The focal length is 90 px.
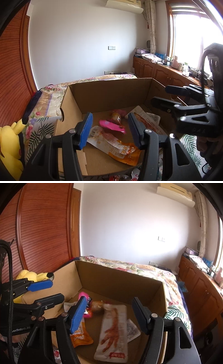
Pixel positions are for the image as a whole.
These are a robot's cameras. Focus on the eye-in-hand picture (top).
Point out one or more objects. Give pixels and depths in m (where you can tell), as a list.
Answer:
- orange-and-white packet (111, 143): 0.195 m
- chicken-foot packet (145, 122)
- open cardboard box (111, 96): 0.294 m
- yellow plush toy (9, 140)
- pink-wrapped snack (111, 124): 0.232 m

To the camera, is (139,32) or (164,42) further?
(139,32)

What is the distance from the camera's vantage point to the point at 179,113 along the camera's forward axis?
0.082m

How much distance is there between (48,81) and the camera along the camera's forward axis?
63.36 inches

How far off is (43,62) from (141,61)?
2.198 meters

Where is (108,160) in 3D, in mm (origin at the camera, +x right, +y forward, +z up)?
(-6, 165, -173)

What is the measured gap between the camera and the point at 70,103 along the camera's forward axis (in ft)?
0.696

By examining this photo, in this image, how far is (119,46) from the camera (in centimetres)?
178.9

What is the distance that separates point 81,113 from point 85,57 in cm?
167.6

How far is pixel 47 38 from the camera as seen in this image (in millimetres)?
1124

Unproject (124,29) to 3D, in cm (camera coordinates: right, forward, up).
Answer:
(32.0, 158.9, 145.9)

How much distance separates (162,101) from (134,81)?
182 mm

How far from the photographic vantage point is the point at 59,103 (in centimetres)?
70.7

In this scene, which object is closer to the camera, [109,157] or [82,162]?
[82,162]

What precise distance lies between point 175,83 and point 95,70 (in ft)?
5.466

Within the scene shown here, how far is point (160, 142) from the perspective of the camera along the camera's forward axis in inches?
2.43

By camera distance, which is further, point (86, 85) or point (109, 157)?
point (86, 85)

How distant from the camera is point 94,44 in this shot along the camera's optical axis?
1.594m
